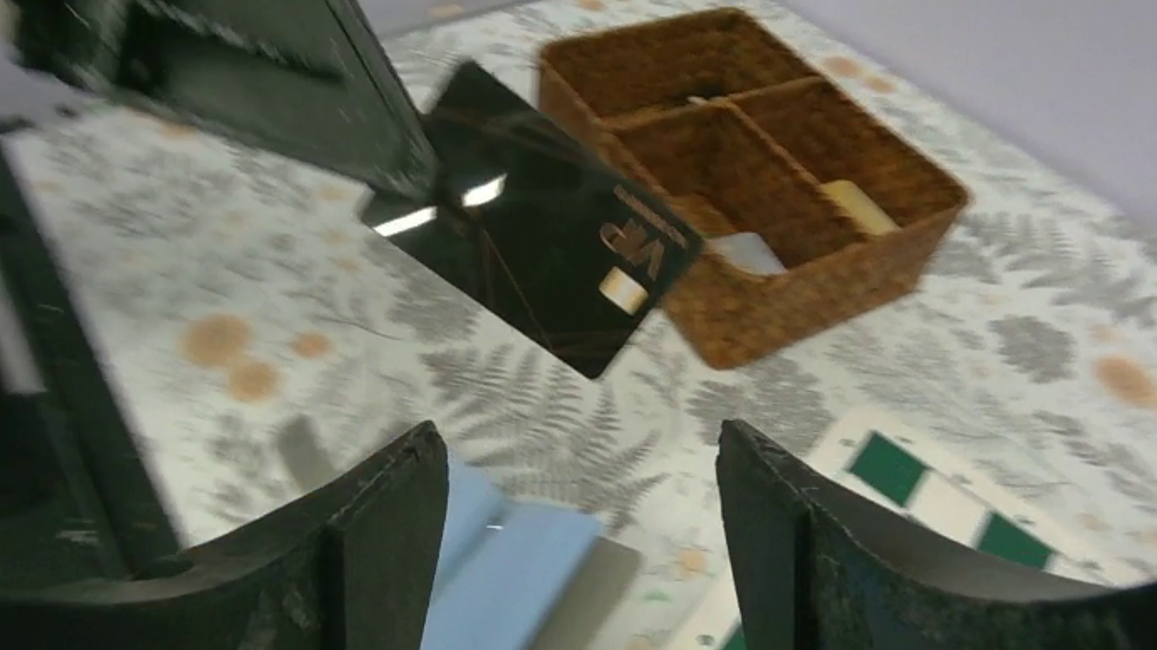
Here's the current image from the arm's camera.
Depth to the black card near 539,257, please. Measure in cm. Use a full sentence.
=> The black card near 539,257 is at a depth of 20.0 centimetres.
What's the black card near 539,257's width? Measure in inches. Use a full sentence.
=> Edge to edge, the black card near 539,257 spans 2.0 inches.
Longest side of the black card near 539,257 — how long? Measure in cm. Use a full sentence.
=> The true length of the black card near 539,257, not its pixel size, is 7.2 centimetres.
